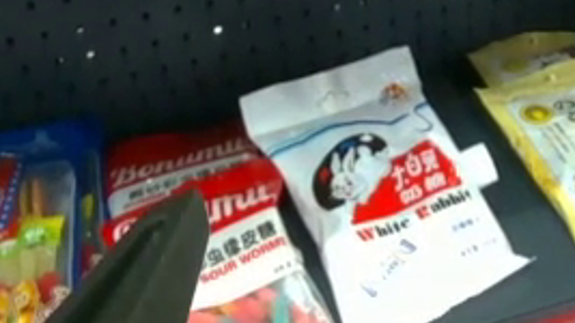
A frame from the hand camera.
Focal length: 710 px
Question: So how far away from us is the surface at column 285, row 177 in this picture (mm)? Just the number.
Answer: 513

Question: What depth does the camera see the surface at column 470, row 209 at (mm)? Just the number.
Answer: 481

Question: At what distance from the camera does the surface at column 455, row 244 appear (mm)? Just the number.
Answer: 467

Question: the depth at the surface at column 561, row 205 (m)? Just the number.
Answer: 0.491

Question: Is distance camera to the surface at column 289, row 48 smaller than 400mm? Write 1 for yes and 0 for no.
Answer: 0

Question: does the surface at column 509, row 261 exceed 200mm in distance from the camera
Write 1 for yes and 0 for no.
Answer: 1

